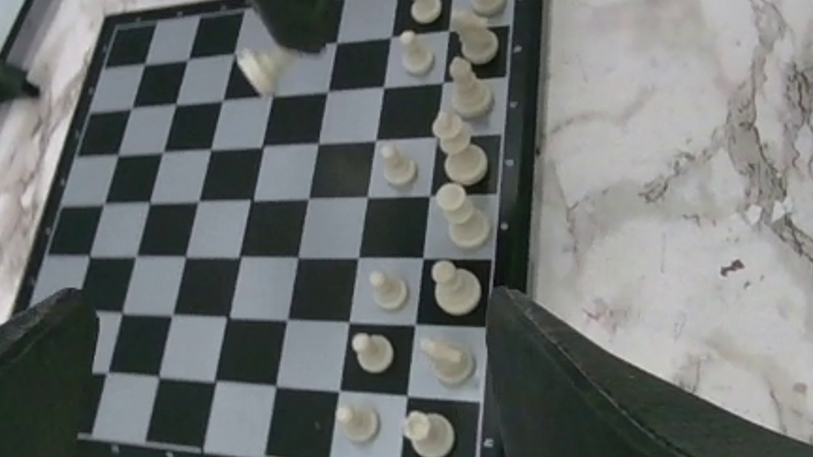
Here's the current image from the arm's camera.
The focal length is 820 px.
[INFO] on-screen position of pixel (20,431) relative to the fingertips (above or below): below
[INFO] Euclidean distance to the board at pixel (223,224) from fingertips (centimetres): 27.9
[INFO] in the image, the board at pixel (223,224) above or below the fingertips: above
